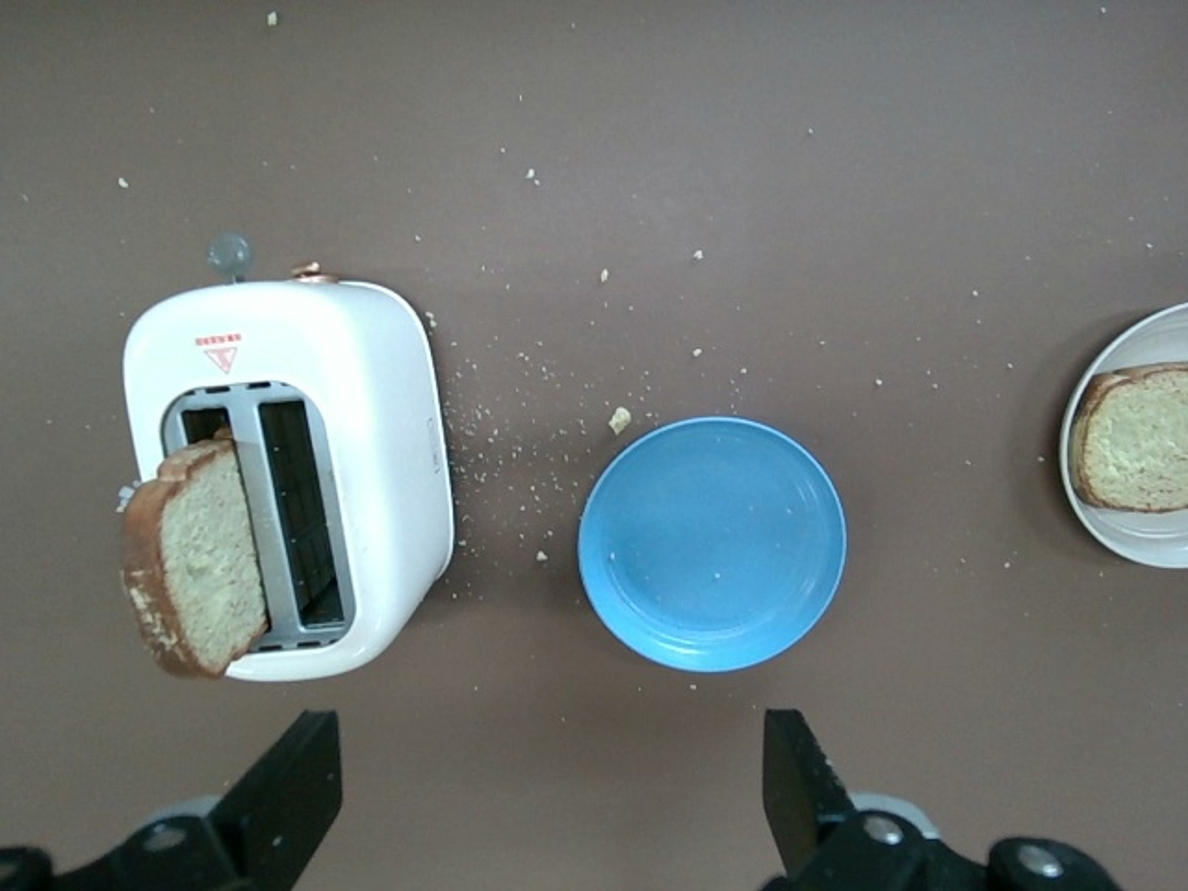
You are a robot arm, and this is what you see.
For grasp planning purposes, which is wider in reality, the blue plate at pixel (711, 537) or the toast slice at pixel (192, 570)? -> The blue plate
one word, left or right: which side of the toast slice is the blue plate at pixel (711, 537) on in the picture? -> Right
For a robot that picked up the blue plate at pixel (711, 537), which way would it carry it to reach the toaster, left or right in the frame? -> Left
